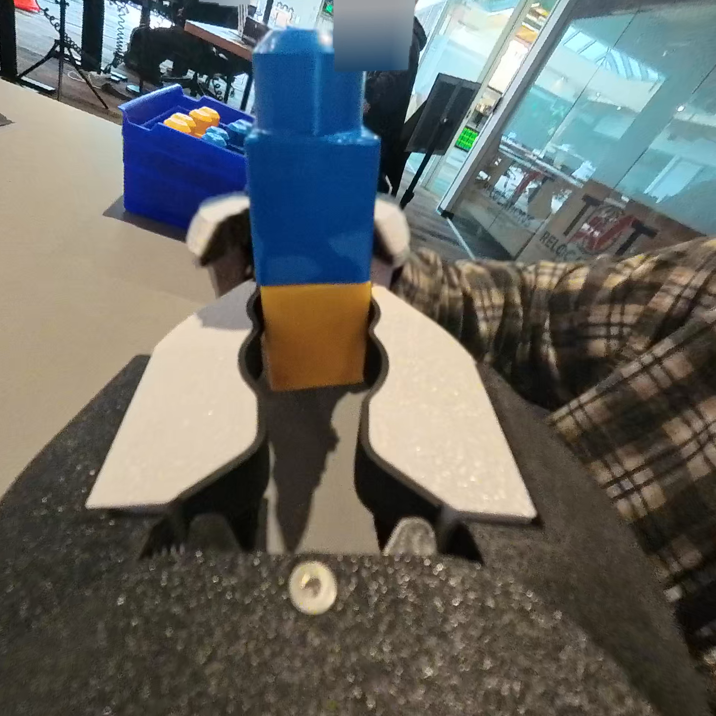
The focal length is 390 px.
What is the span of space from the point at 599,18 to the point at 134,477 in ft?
14.84

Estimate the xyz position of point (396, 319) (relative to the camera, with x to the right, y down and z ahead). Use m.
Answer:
(0.009, -0.011, 0.108)

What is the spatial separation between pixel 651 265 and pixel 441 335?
36.8 centimetres

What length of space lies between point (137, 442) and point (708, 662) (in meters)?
0.37

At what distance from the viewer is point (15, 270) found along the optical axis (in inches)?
10.26

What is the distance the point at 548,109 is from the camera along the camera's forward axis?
11.183 feet

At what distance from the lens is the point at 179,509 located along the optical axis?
0.06 m

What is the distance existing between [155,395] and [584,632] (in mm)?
78

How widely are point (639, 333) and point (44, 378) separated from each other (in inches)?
17.67

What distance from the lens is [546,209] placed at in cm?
320.7

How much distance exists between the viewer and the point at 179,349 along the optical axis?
9.1 cm

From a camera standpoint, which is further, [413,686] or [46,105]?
[46,105]

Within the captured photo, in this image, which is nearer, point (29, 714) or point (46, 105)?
point (29, 714)

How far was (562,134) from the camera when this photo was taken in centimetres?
322.7

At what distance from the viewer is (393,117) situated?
1.76 metres

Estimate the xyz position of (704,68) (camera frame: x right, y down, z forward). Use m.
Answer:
(2.059, -1.757, 2.432)

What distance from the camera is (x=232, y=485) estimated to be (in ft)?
0.23

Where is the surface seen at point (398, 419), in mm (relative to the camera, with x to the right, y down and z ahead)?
(7, 12, 81)

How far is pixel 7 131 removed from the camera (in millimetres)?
393

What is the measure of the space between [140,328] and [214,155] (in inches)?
7.40
